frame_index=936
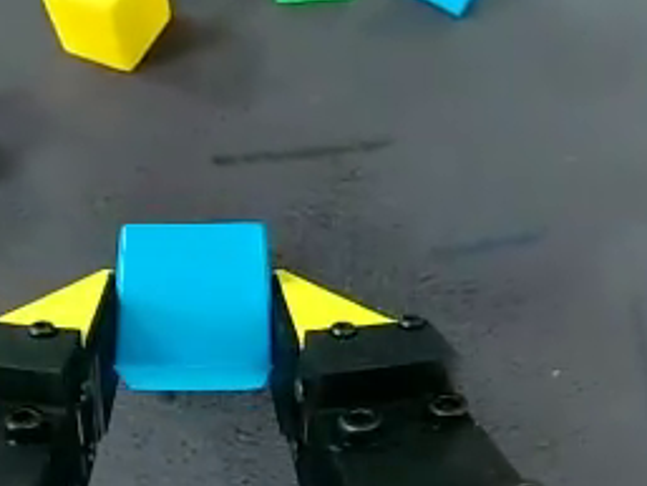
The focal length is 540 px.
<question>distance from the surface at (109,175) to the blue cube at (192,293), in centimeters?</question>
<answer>6.5cm</answer>
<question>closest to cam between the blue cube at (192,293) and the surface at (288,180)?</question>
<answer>the blue cube at (192,293)</answer>
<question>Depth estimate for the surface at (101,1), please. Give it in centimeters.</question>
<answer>13.4cm</answer>
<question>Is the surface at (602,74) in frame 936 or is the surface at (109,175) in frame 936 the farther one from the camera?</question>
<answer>the surface at (602,74) in frame 936</answer>
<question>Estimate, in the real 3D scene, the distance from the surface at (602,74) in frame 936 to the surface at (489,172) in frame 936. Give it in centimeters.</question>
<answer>7.1cm</answer>
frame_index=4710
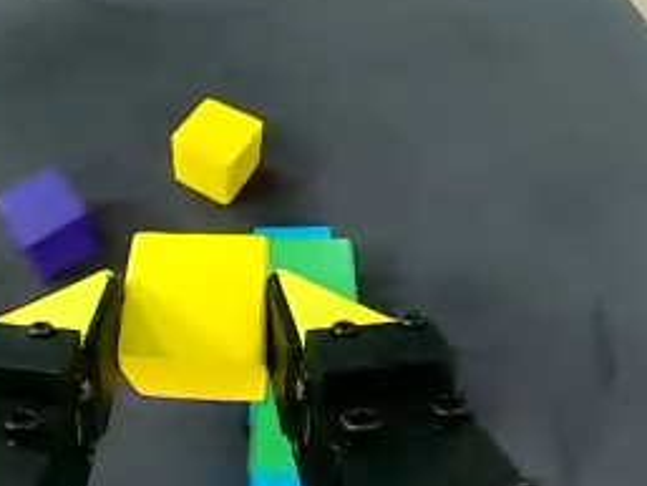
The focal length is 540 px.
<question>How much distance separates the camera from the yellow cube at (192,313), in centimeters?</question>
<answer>10.3cm</answer>
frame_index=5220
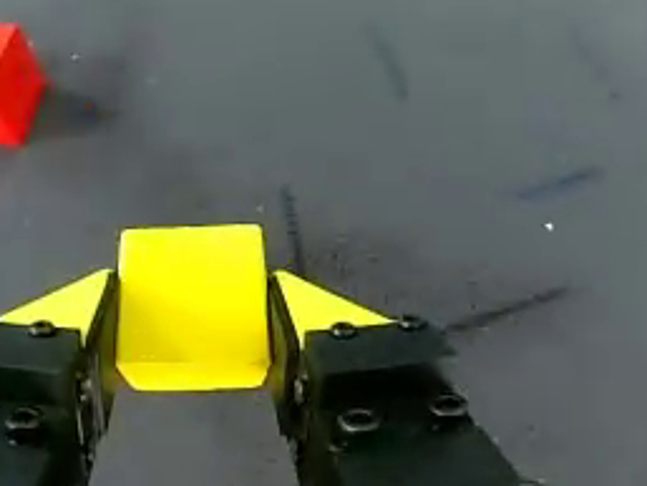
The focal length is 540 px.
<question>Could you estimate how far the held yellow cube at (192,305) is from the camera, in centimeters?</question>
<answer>10.3cm</answer>
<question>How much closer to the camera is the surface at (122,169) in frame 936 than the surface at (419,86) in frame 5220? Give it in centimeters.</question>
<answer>2.6cm</answer>
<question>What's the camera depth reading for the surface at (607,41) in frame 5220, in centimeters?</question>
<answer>18.7cm</answer>
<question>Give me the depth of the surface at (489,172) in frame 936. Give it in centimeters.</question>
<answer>15.6cm</answer>
